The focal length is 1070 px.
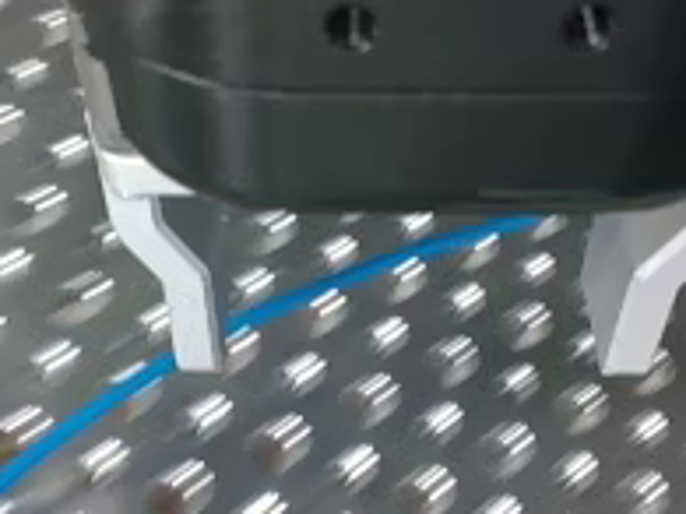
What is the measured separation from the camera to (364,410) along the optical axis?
196 millimetres

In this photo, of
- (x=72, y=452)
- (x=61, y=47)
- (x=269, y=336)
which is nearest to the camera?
(x=72, y=452)

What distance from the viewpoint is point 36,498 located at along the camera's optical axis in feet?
0.557

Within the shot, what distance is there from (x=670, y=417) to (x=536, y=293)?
0.036 m

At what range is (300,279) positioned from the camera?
207mm

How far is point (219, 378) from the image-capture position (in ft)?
0.625

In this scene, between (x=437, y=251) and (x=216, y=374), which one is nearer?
(x=216, y=374)

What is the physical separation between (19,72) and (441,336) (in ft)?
0.324

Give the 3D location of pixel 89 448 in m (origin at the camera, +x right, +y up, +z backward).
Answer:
(-0.042, -0.032, -0.177)

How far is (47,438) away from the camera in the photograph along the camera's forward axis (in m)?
0.176

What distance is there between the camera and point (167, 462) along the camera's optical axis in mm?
179

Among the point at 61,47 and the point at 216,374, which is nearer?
the point at 216,374

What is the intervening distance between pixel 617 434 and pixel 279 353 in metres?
0.069

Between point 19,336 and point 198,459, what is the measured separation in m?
0.038

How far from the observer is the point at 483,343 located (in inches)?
8.36

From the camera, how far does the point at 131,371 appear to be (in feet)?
0.612

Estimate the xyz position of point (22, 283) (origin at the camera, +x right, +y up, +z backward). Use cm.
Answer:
(-5.7, -0.5, -18.9)
